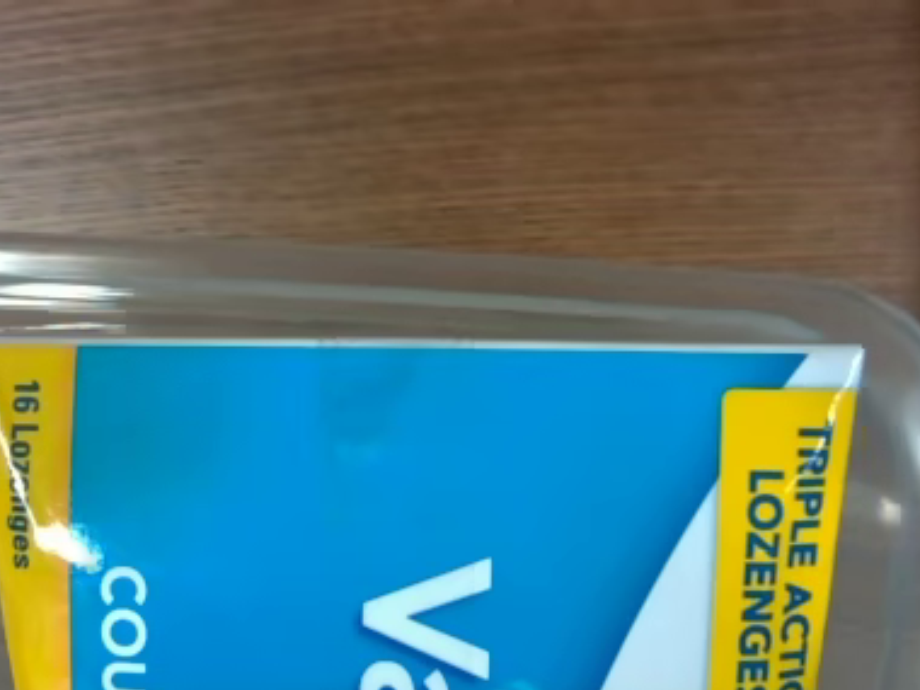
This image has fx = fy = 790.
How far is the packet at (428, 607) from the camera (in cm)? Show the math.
Actual span: about 7.4 cm
Edge pixels: (4, 605), (827, 609)
Apparent span = sqrt((827 - 4)^2 + (609 - 605)^2) = 823 px
Distance from the camera = focal length * actual span / apparent span = 790 * 7.4 / 823 = 7.1 cm
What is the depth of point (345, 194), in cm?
18.2
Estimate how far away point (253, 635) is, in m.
0.070
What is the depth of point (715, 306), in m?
0.179
